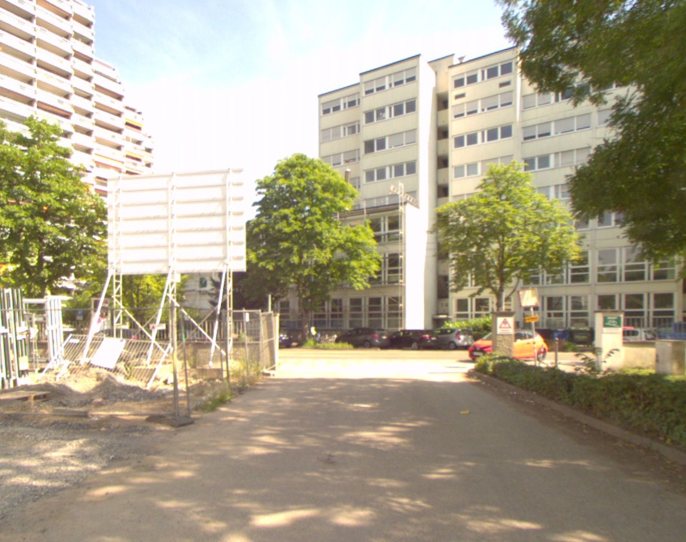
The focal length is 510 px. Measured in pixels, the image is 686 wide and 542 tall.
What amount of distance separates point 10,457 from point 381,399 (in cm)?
766

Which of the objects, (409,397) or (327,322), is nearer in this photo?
(409,397)

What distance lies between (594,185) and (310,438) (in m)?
5.51

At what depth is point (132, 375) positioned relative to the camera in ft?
44.6

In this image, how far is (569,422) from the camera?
8497 millimetres

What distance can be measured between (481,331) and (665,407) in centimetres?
3690

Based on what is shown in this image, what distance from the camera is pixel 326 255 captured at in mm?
34862

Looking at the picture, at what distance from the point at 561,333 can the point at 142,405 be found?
3752 cm

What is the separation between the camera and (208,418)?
8974 millimetres

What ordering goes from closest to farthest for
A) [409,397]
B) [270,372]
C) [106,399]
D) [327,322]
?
[106,399]
[409,397]
[270,372]
[327,322]

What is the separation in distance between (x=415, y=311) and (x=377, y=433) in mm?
38138

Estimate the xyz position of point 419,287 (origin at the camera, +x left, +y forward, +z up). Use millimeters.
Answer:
(-6248, 47025, -1624)

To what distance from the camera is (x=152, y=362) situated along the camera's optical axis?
17.0 metres

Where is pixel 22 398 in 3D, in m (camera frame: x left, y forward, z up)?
(6.73, 9.41, -2.62)

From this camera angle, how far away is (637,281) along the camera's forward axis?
148ft

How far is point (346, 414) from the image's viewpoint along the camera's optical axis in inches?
380

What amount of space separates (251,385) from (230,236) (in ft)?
18.6

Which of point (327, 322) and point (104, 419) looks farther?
point (327, 322)

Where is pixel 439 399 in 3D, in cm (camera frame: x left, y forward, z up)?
(-203, 1158, -287)

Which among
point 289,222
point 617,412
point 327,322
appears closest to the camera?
point 617,412

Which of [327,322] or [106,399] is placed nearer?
[106,399]

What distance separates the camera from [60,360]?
52.4ft

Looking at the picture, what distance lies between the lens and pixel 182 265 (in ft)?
55.9
